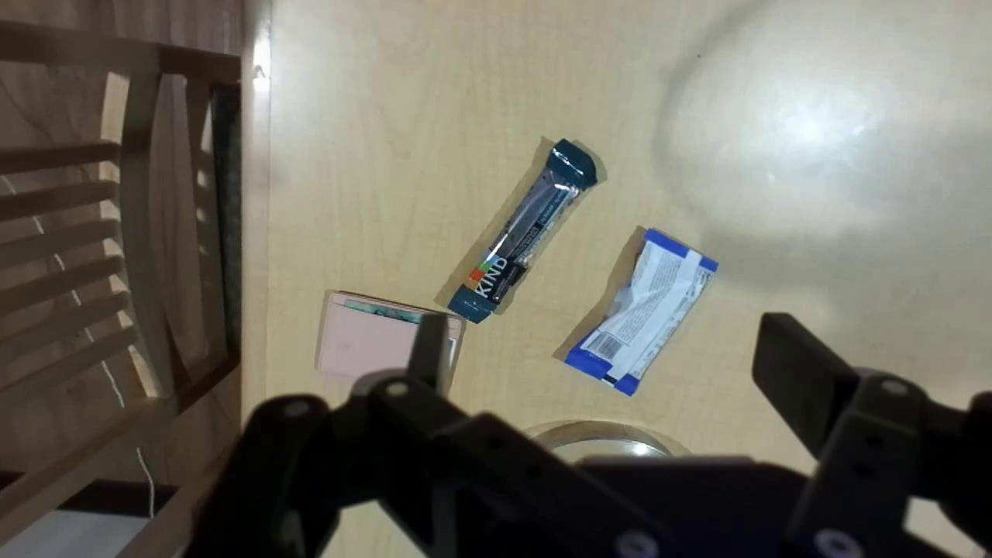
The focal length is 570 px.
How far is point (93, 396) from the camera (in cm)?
138.2
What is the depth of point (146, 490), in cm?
142.7
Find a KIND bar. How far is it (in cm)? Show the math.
Pixel: (566, 179)
Edge pixels: (470, 320), (583, 151)
Apparent size = sqrt((583 - 470)^2 + (320 - 151)^2) = 203 px
Physical size ≈ 15.9 cm
Depth = focal length * physical size / apparent size = 570 * 15.9 / 203 = 44.6 cm
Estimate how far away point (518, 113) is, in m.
0.44
